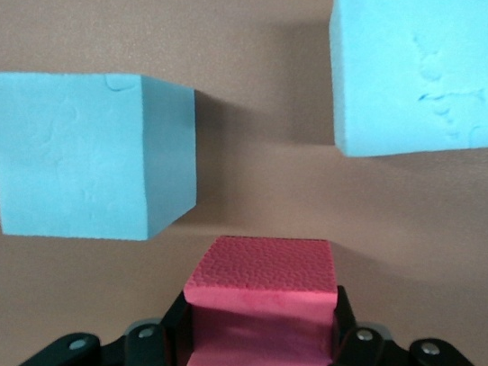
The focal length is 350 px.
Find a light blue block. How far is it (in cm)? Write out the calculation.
Location: (96, 147)
Opposite edges: (95, 74), (95, 237)
Size in pixels = 237 − 74 = 163 px
True size ≈ 6.0 cm
Depth = focal length × true size / size in pixels = 350 × 6.0 / 163 = 12.9 cm
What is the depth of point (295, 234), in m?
0.188
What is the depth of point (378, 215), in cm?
18.4
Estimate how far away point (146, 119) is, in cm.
12.5
